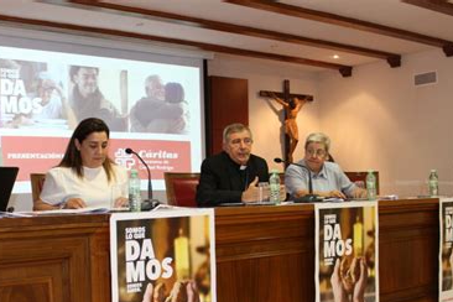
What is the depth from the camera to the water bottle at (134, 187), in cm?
193.8
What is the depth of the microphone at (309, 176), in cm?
254.4
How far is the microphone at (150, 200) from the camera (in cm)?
204.3
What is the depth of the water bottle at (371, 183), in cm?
283.2
